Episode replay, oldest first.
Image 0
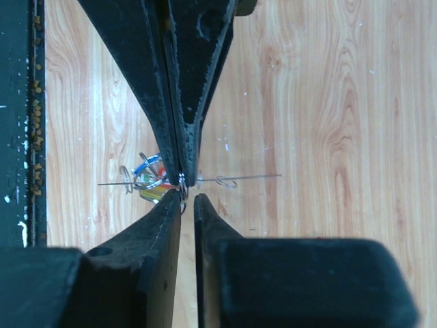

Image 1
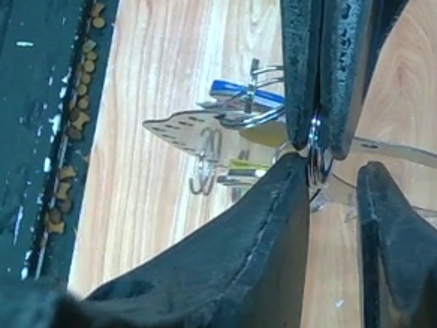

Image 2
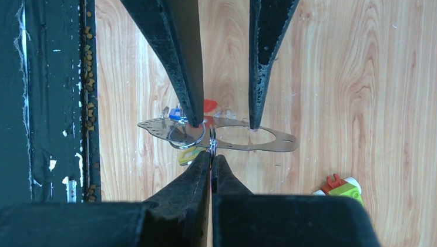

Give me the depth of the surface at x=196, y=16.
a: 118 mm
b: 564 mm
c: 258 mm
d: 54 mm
a: 118 mm
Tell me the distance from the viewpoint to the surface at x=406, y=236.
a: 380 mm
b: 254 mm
a: 380 mm
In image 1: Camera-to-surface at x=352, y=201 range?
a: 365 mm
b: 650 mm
a: 365 mm
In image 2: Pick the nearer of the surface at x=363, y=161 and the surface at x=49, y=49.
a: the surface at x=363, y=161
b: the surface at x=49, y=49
b: the surface at x=49, y=49
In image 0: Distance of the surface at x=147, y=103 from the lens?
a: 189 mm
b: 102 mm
b: 102 mm
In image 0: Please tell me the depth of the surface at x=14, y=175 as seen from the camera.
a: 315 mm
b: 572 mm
a: 315 mm
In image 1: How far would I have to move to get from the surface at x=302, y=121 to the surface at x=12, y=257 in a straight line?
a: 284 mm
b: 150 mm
a: 284 mm
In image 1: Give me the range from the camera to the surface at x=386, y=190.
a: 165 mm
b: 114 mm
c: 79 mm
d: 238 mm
b: 114 mm
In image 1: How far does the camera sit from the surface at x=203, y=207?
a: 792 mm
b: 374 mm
b: 374 mm
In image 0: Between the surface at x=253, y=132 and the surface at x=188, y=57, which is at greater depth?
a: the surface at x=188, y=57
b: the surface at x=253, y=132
b: the surface at x=253, y=132
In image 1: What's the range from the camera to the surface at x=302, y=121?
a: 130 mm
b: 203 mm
a: 130 mm
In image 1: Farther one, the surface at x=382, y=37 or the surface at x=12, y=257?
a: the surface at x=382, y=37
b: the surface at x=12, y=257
b: the surface at x=12, y=257
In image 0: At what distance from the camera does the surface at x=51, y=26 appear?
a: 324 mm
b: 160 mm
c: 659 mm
a: 324 mm
